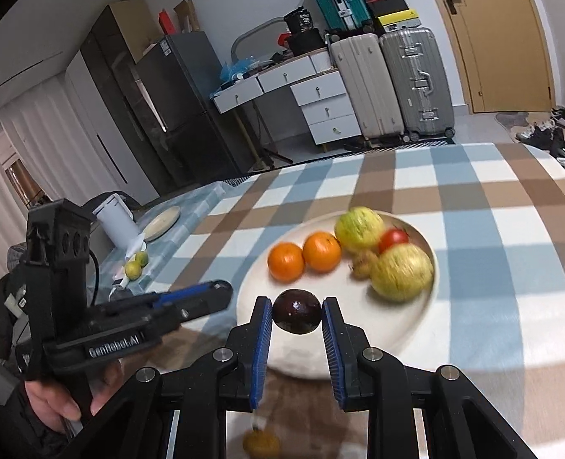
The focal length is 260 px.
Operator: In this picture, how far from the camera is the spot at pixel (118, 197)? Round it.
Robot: That's 104 cm.
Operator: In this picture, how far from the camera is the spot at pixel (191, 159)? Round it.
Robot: That's 236 cm.
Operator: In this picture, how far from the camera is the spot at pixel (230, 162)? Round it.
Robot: That's 219 cm.
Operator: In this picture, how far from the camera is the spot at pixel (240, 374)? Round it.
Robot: That's 7 cm.
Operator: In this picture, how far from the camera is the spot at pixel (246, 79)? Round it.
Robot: That's 166 cm.
